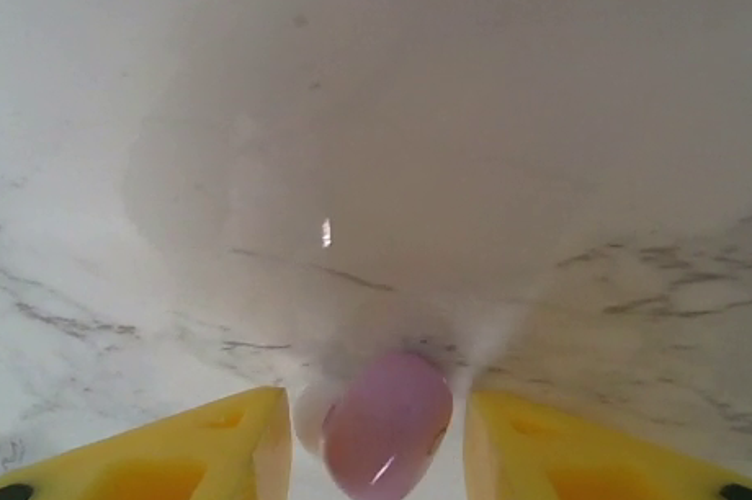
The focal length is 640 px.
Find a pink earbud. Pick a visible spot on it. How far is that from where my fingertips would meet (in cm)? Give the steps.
Where the fingertips would meet: pixel (383, 411), depth: about 9.4 cm
Pink earbud: pixel (386, 425), depth: about 8.8 cm
Forward = object depth - fingertip depth = 8.8 - 9.4 = -0.6 cm
Right of the fingertips: about 0.0 cm
Down from the fingertips: about 0.0 cm
Distance = sqrt(forward^2 + right^2 + down^2) = sqrt((-0.6)^2 + 0.0^2 + 0.0^2) = 0.6 cm
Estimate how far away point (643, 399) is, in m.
0.081
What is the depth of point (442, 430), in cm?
9.1
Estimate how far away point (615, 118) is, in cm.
6.5
